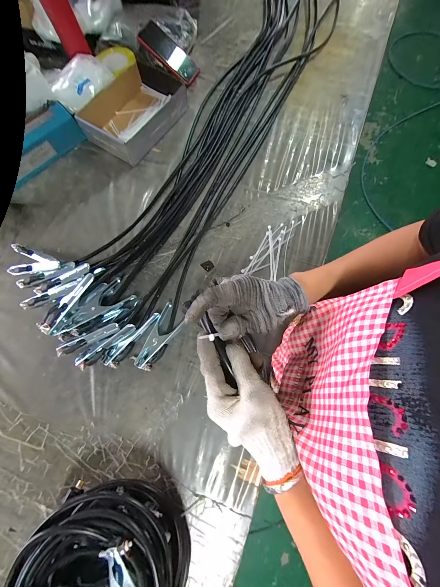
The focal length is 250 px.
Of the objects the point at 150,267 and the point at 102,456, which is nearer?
the point at 102,456

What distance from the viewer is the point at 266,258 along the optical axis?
53.5cm

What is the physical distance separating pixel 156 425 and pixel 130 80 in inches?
34.02

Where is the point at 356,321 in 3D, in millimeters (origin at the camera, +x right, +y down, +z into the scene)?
(122, 25, 220)

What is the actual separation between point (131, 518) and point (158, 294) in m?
0.354

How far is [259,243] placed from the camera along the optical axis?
54.7 cm

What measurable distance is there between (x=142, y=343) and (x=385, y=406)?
421 millimetres

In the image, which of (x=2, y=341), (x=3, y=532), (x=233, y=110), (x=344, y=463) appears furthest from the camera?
(x=233, y=110)

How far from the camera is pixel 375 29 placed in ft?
2.381

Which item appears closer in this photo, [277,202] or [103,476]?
[103,476]

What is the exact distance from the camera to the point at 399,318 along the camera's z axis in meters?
0.192

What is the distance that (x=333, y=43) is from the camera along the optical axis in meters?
0.713

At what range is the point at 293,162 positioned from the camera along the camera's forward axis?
60.2 cm

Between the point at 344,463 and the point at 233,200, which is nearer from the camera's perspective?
the point at 344,463

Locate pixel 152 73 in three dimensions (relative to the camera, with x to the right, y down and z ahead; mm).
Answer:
(-182, -591, 658)

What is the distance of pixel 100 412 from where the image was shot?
45.5 cm

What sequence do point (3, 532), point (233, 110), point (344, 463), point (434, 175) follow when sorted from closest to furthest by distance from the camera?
1. point (344, 463)
2. point (3, 532)
3. point (233, 110)
4. point (434, 175)

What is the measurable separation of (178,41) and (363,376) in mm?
991

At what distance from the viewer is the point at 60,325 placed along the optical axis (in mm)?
466

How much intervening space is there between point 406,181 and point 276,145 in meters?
1.221

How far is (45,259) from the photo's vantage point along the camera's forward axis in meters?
0.502

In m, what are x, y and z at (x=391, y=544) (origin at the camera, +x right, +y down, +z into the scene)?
(0.100, 0.146, 0.143)

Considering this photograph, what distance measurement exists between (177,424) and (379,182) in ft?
5.410
